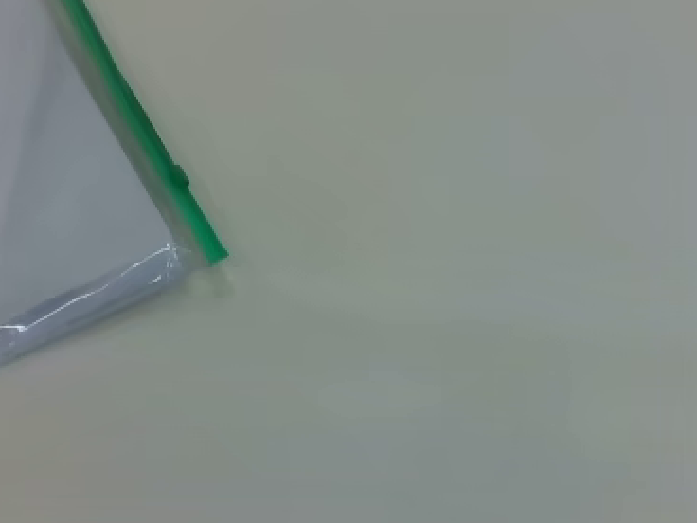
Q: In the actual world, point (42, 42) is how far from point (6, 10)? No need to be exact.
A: 3 cm
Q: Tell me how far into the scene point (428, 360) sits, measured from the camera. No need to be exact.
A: 53 cm
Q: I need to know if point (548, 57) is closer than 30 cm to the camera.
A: No
